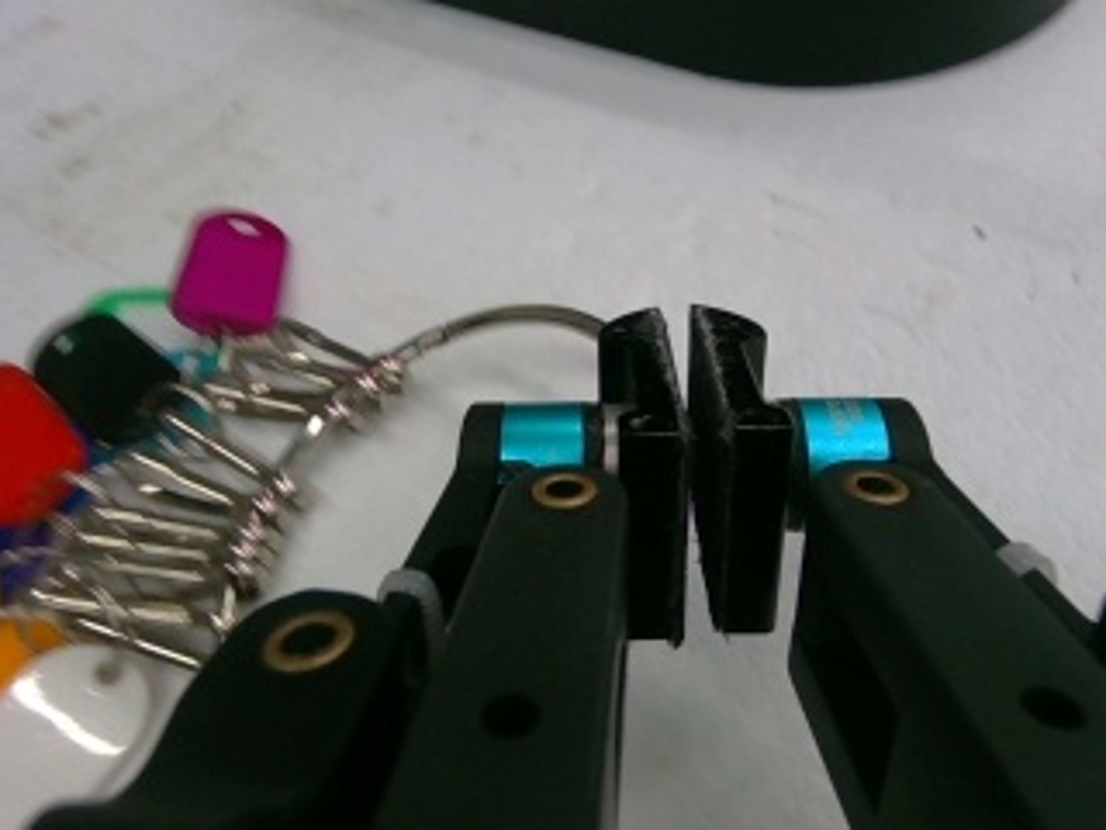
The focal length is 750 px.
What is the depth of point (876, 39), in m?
0.180
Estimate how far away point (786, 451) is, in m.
0.084
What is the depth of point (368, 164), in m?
0.205
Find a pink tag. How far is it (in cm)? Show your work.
Position in the image: (226, 295)
Opposite edges: (185, 263), (279, 287)
Span in the image = sqrt((279 - 185)^2 + (287 - 263)^2) = 97 px
True span: about 2.3 cm
Distance from the camera = focal length * true span / span in the image = 750 * 2.3 / 97 = 17.8 cm
